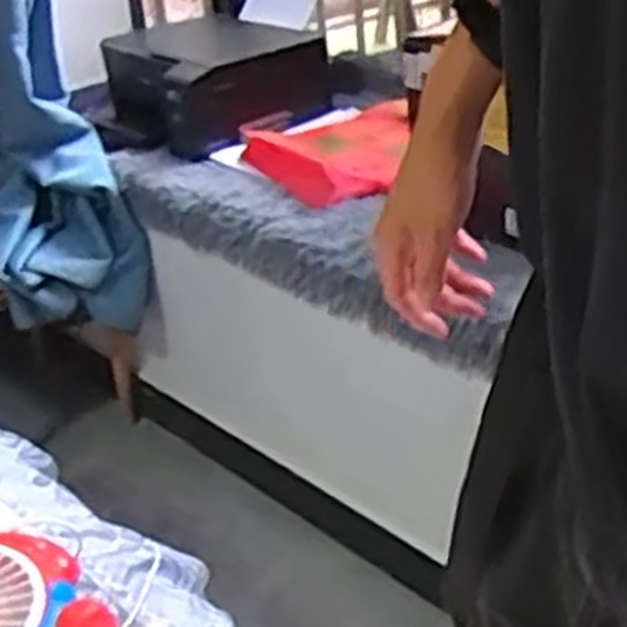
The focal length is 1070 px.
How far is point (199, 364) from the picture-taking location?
6.825 feet

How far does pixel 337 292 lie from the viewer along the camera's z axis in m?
1.569

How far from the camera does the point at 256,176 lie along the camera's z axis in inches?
70.45

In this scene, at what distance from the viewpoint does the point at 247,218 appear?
1.690 metres

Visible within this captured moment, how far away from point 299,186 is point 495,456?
1.184 m

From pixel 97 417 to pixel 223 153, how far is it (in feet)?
2.073

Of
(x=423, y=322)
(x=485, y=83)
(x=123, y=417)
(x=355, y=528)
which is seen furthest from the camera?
(x=123, y=417)

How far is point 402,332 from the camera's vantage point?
4.968 ft

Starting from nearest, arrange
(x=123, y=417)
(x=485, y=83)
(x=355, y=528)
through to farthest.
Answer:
(x=485, y=83) < (x=355, y=528) < (x=123, y=417)

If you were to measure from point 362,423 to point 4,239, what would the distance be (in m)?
0.732

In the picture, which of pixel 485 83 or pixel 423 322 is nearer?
pixel 485 83

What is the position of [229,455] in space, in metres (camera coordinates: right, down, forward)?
(-0.155, 0.264, 2.054)

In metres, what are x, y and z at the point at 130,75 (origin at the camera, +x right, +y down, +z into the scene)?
(-0.374, -0.490, 2.192)

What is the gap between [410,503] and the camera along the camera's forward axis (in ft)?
6.598

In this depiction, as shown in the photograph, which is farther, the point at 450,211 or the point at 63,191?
the point at 63,191

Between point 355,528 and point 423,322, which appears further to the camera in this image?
point 355,528

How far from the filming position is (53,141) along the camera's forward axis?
199.4cm

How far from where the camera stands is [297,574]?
71.96 inches

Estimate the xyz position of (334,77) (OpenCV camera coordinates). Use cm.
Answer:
(4.1, -46.7, 207.9)

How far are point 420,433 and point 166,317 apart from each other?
1.721ft

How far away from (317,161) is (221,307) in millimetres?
382

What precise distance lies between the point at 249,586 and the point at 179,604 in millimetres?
771

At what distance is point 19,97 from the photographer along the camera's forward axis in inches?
72.30
